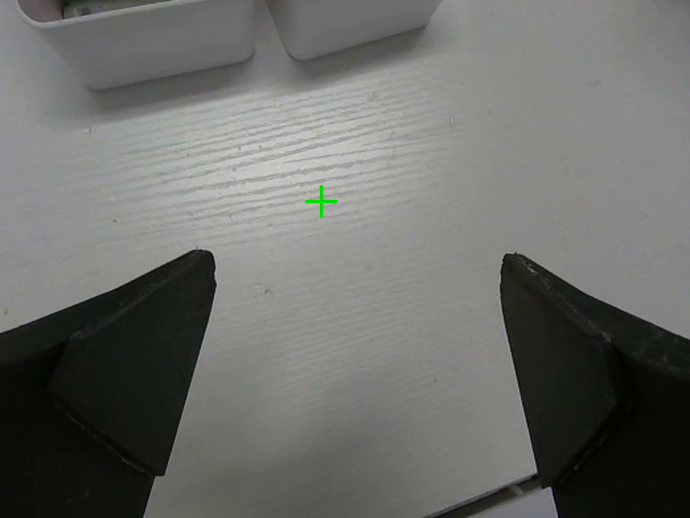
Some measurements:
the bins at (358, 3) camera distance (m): 0.248
